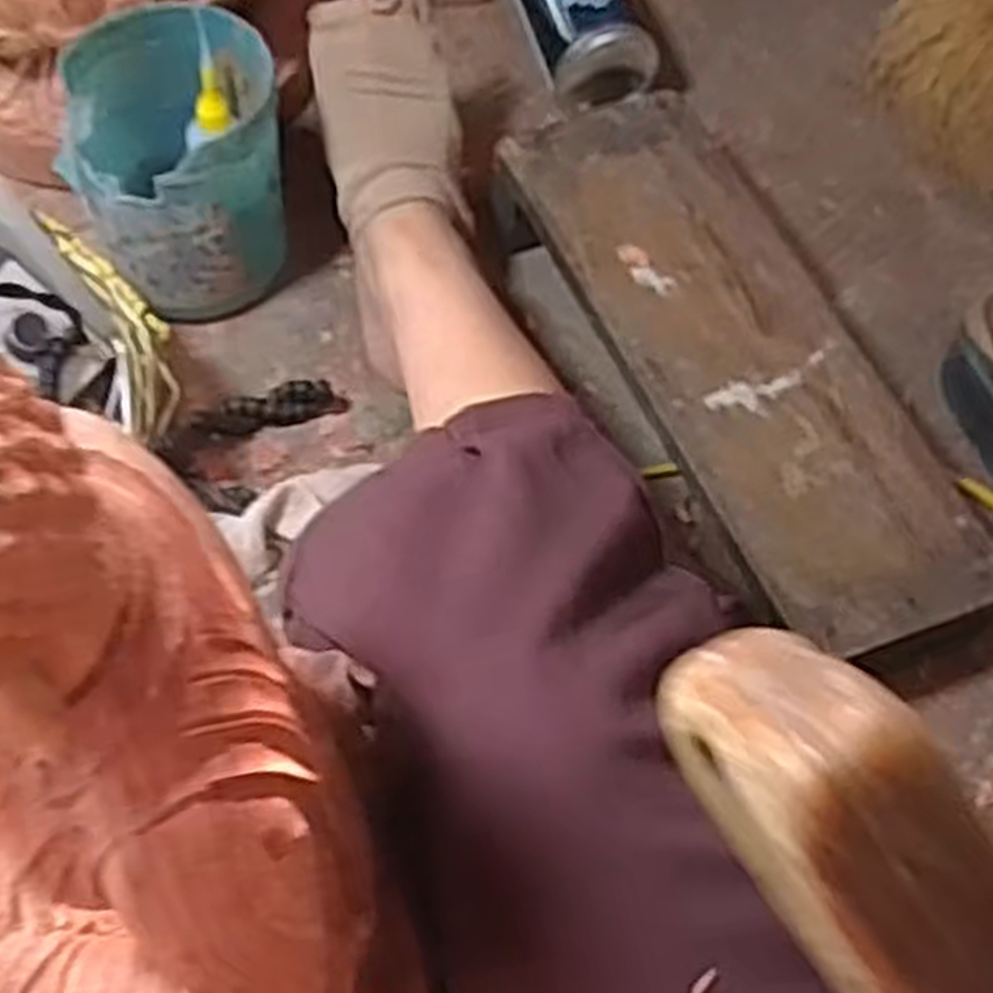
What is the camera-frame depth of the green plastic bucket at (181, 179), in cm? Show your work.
Edges: (173, 2), (173, 324)
Actual size parallel to the image plane ≈ 17.2 cm
Apparent size = 324 - 2 = 322 px
Focal length ≈ 1220 px
Distance from the camera = focal length × actual size / apparent size = 1220 × 17.2 / 322 = 65.2 cm
